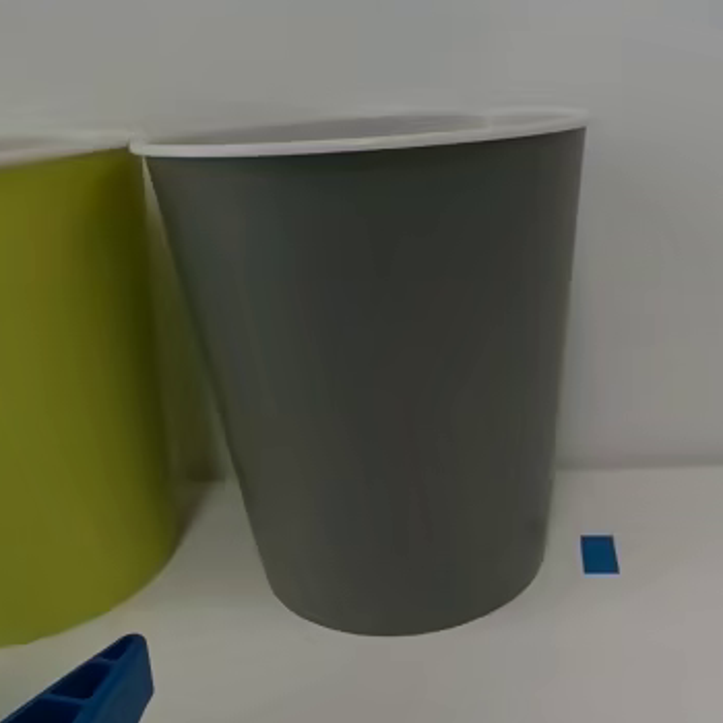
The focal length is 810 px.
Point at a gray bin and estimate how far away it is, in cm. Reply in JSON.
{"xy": [385, 383], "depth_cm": 32.9}
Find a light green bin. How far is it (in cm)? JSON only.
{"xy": [54, 391], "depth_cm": 36.3}
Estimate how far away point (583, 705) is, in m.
0.344
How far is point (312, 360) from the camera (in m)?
0.325
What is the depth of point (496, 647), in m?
0.381
